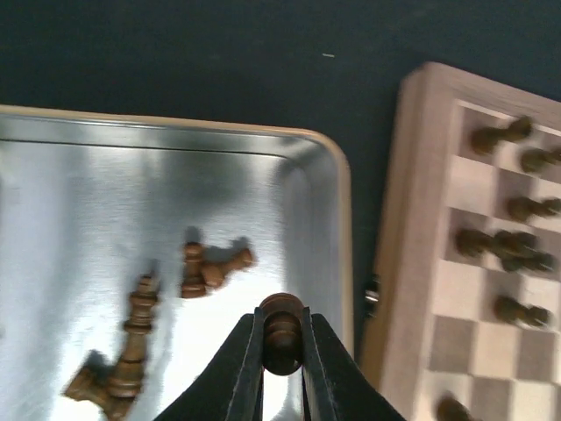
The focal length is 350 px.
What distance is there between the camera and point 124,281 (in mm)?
174

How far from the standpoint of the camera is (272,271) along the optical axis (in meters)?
0.192

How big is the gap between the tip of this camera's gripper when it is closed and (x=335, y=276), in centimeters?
6.3

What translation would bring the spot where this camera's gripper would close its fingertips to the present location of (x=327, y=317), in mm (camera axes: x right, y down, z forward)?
(21, 17, 69)

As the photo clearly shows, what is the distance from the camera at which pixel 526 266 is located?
0.188 meters

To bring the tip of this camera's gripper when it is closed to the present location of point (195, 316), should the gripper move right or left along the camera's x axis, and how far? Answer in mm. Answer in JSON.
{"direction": "left", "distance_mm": 46}

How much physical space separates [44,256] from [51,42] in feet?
0.360

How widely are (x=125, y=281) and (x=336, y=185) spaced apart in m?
0.115

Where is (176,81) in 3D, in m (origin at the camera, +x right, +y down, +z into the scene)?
(-0.058, -0.073, 0.189)

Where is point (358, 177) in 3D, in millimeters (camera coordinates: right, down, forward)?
(47, -22, 210)

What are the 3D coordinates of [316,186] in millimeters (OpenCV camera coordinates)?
(19, -14, 186)

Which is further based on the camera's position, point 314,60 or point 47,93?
point 314,60

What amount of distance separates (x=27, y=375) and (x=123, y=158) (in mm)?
113

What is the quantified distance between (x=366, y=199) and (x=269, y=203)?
6.1cm

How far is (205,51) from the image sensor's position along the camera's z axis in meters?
0.194

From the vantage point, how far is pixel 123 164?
17.7cm

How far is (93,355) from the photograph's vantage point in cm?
16.8

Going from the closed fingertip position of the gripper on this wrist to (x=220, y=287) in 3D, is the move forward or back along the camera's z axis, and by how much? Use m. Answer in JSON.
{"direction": "forward", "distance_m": 0.079}

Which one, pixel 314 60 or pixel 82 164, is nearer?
pixel 82 164

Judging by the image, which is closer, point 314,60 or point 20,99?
point 20,99

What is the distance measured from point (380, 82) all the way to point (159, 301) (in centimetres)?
18.3

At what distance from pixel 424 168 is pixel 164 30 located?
165 mm

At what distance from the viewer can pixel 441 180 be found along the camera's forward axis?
19.6 centimetres

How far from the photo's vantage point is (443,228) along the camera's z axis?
19.4cm

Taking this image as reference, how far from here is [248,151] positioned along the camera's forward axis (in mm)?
190
